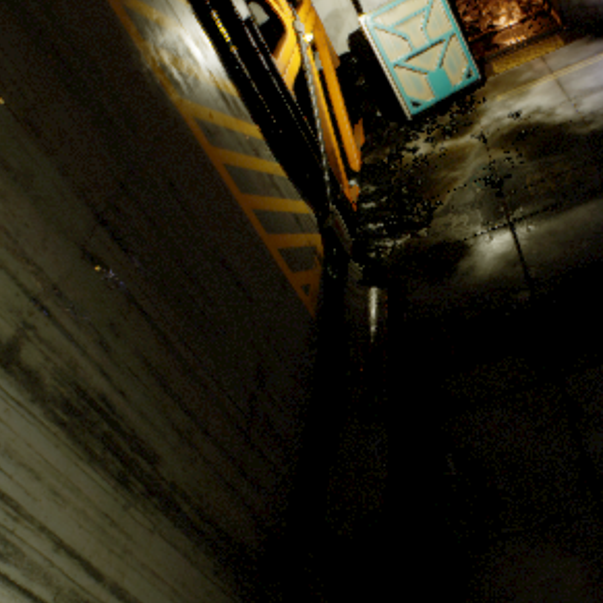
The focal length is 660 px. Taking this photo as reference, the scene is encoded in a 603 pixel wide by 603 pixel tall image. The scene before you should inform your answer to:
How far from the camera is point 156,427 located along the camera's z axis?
4.03 metres

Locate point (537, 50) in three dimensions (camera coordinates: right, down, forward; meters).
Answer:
(4.66, -4.93, 12.42)

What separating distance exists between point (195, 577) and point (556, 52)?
38.2 ft

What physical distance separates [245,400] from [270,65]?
531 centimetres

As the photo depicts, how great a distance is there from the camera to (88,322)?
152 inches

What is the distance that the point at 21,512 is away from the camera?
3051 millimetres

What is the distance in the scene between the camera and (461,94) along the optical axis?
12612mm

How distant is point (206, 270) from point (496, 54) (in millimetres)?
10320

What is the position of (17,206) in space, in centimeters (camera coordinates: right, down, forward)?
(-137, -48, 372)

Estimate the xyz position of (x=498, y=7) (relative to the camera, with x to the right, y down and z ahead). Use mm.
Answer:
(4749, -7045, 15337)

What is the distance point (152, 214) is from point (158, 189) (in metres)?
0.28

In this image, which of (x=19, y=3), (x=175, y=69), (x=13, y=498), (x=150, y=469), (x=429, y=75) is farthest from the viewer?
(x=429, y=75)

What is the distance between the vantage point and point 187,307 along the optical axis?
4.80 m

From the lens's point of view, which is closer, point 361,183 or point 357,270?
point 357,270

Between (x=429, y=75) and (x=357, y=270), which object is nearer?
(x=357, y=270)

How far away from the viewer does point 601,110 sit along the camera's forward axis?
939 cm

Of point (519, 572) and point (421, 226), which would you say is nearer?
point (519, 572)

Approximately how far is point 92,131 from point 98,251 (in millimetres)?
887

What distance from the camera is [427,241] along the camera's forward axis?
8921 millimetres

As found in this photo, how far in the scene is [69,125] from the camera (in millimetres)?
4365

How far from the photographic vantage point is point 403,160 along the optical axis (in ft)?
37.5

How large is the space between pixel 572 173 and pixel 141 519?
7153 mm

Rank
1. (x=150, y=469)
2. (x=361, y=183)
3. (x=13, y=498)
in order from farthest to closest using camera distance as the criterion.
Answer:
(x=361, y=183) > (x=150, y=469) > (x=13, y=498)
